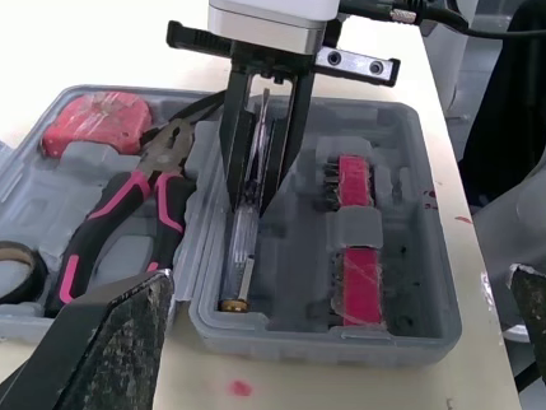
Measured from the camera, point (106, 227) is 25cm away.
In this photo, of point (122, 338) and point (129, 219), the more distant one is point (129, 219).
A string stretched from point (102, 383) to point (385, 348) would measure 15cm.
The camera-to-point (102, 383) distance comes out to 7cm.
